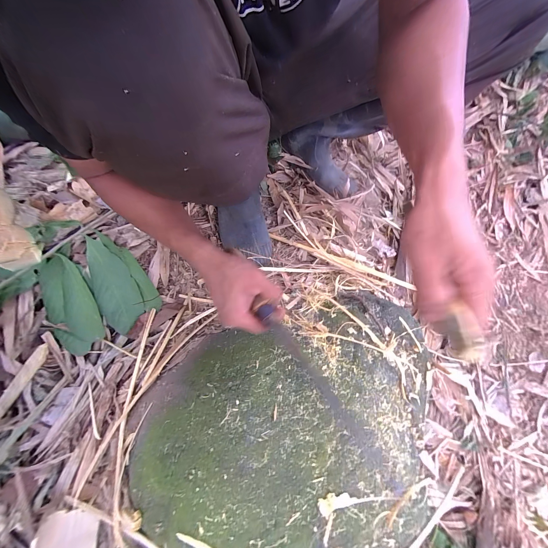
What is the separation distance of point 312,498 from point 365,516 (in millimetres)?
76

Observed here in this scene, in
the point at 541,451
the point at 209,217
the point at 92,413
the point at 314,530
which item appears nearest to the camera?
the point at 314,530

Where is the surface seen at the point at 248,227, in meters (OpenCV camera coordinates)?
(-0.053, -0.099, 0.509)

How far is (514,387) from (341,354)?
0.812 metres

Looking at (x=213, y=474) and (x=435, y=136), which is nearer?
(x=435, y=136)

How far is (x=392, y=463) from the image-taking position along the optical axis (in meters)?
0.319

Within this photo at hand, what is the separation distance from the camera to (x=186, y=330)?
46.9 cm

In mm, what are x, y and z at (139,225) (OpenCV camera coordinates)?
(-196, -71, 348)

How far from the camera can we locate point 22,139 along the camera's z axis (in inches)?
20.06

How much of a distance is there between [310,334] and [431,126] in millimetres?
314

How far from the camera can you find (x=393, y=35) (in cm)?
27.1

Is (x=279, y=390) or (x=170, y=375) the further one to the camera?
(x=170, y=375)

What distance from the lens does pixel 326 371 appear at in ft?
1.209

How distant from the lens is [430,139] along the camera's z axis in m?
0.224

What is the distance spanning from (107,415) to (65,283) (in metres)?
0.246

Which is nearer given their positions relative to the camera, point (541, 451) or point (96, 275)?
point (96, 275)

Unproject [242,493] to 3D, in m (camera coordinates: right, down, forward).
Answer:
(-0.039, 0.270, 0.294)

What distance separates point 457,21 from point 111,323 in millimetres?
649

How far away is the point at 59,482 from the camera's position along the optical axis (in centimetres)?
38.6

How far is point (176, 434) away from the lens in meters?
0.338

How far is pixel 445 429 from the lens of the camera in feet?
2.138

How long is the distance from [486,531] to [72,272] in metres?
1.150

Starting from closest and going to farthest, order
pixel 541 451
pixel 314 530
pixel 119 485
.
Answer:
pixel 314 530 → pixel 119 485 → pixel 541 451
